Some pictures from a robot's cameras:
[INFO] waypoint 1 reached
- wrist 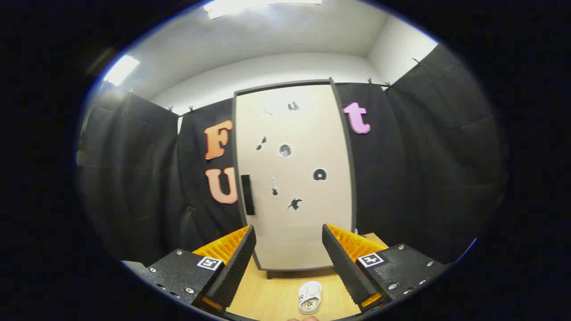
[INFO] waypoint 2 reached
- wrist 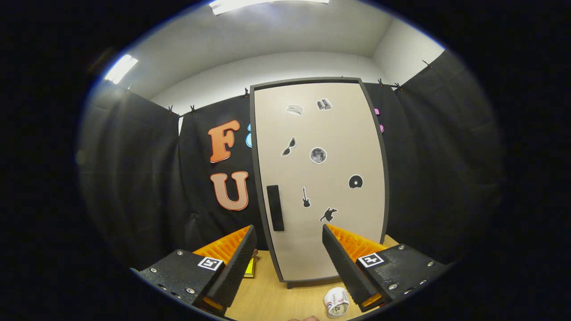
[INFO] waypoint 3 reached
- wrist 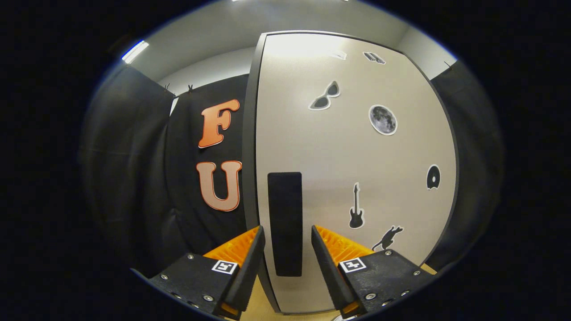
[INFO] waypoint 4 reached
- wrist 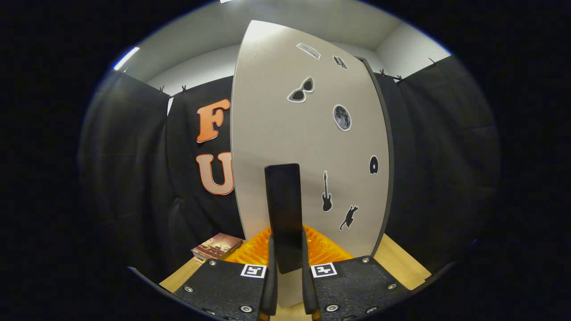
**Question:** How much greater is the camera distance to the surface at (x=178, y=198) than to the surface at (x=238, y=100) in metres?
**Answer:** 0.626 m

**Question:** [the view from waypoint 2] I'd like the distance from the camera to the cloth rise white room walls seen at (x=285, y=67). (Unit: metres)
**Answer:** 1.171 m

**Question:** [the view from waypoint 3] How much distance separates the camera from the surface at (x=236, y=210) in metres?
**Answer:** 0.701 m

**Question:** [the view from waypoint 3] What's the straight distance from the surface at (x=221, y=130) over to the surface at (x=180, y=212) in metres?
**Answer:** 0.641 m

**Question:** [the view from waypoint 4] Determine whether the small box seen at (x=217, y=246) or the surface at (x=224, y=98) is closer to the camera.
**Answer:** the small box seen at (x=217, y=246)

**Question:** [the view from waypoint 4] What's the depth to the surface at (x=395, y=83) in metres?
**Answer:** 0.775 m

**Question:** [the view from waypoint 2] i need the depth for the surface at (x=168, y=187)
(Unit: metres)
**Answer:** 0.762 m

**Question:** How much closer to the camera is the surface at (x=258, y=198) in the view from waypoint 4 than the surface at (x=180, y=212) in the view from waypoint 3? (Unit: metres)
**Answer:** 0.531 m

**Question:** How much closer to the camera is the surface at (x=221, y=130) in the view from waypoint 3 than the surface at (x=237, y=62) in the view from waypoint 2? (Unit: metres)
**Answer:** 0.470 m

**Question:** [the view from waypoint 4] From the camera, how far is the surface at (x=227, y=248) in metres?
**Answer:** 0.531 m

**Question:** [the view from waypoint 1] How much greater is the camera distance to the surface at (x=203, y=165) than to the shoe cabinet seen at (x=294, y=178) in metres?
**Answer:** 0.594 m

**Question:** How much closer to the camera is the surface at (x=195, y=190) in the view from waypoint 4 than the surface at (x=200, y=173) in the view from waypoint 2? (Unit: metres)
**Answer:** 0.144 m

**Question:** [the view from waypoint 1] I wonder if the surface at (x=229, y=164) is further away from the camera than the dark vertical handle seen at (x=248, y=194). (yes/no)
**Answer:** yes

